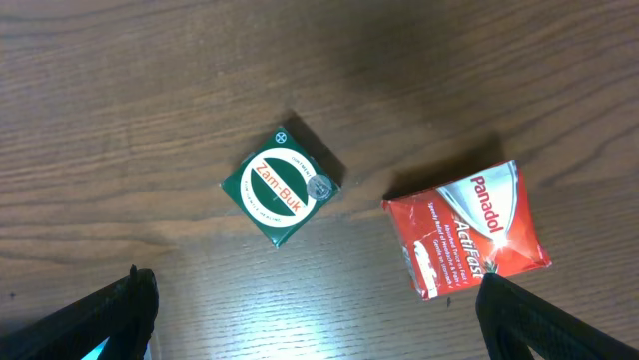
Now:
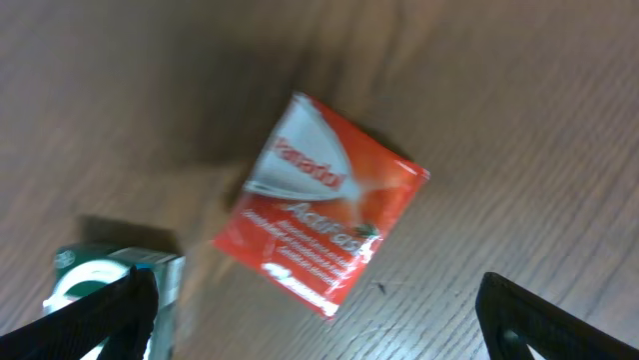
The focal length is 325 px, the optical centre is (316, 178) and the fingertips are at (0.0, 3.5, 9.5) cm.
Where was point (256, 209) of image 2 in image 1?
[435, 206]
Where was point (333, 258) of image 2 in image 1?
[459, 268]
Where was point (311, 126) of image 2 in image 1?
[507, 185]
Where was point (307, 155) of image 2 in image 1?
[490, 199]
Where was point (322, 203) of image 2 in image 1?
[478, 233]
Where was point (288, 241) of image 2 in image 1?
[441, 239]
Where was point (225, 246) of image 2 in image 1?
[396, 210]
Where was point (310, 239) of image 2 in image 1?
[454, 247]
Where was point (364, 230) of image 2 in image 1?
[489, 266]
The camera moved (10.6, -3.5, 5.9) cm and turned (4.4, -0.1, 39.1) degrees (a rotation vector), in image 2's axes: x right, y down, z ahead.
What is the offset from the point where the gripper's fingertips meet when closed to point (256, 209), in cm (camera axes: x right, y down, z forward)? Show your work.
Match in image 1: (435, 206)
Lens distortion: small
Corrected for the turn = (435, 206) rotated by (-4.4, 0.1, -39.1) degrees = (435, 148)
Parallax in x = 435 - 256 = 179 px
Pixels from centre = 435 - 316 = 119 px
Depth = (focal length * move right - pixels from centre * move ahead) / parallax = (325 * 10.6 - 119 * 5.9) / 179 = (3445 - 702.1) / 179 = 2742.9 / 179 = 15.3 cm
Right of the camera = (x - centre x) * depth / focal length = (256 - 316) * 15.3 / 325 = -2.8 cm
Down from the camera = (y - centre y) * depth / focal length = (209 - 178) * 15.3 / 325 = 1.5 cm
From the fingertips = (right, down, depth) - fingertips = (-2.8, 1.5, 15.3) - (0.0, 3.5, 9.5) = (-2.8, -2.0, 5.8) cm
Is that point where the fingertips would close? no
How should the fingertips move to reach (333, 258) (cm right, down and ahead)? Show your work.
Match in image 1: (459, 268)
Lens distortion: small
Corrected for the turn = (459, 268) rotated by (-4.4, 0.1, -39.1) degrees = (495, 180)
Parallax in x = 495 - 333 = 162 px
Pixels from centre = 495 - 316 = 179 px
Depth = (focal length * move right - pixels from centre * move ahead) / parallax = (325 * 10.6 - 179 * 5.9) / 162 = (3445 - 1056.1) / 162 = 2388.9 / 162 = 14.7 cm
Right of the camera = (x - centre x) * depth / focal length = (333 - 316) * 14.7 / 325 = 0.8 cm
Down from the camera = (y - centre y) * depth / focal length = (258 - 178) * 14.7 / 325 = 3.6 cm
From the fingertips = (right, down, depth) - fingertips = (0.8, 3.6, 14.7) - (0.0, 3.5, 9.5) = (0.8, 0.1, 5.2) cm
Is that point where the fingertips would close? no
